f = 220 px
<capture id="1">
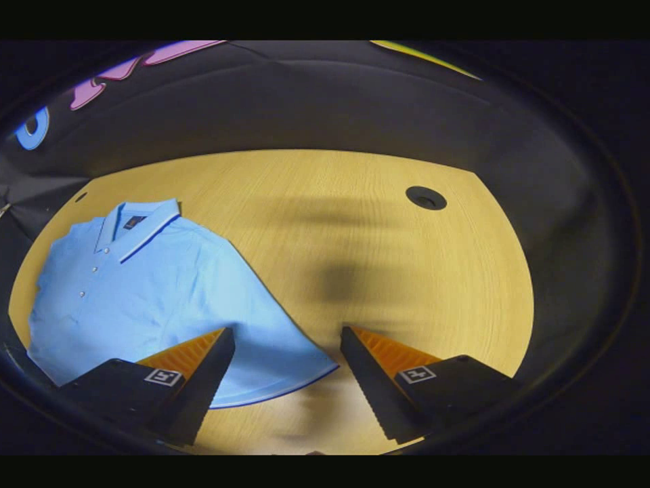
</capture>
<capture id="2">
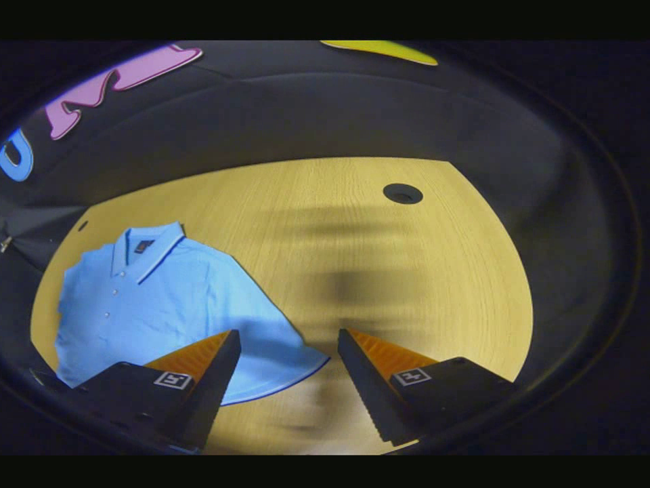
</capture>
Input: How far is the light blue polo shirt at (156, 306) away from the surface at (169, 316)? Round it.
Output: Approximately 0.03 m.
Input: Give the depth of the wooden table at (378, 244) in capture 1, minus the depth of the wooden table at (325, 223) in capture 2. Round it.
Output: -0.05 m.
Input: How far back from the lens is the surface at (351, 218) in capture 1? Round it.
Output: Approximately 0.25 m.
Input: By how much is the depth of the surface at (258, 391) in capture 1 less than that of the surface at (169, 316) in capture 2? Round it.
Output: 0.06 m.
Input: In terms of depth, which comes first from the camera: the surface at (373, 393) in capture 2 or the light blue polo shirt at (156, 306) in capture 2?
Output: The surface at (373, 393) in capture 2.
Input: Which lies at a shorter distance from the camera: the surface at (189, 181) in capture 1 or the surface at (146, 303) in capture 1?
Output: The surface at (146, 303) in capture 1.
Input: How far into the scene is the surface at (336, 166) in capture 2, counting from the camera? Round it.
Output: Approximately 0.37 m.
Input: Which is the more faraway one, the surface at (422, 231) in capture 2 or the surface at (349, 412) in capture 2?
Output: The surface at (422, 231) in capture 2.
